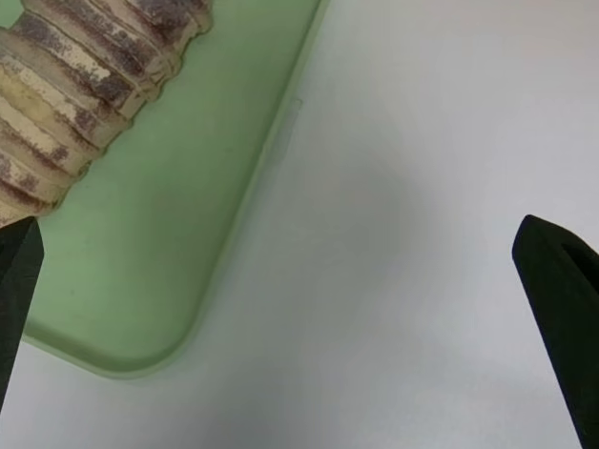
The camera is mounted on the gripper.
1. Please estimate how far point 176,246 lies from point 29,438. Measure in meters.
roughly 0.107m
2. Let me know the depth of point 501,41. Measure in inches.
roughly 10.8in
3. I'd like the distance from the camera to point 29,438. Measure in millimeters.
roughly 253mm
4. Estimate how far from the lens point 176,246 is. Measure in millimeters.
roughly 264mm
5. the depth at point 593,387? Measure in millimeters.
roughly 91mm
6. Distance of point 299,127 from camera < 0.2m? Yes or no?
no
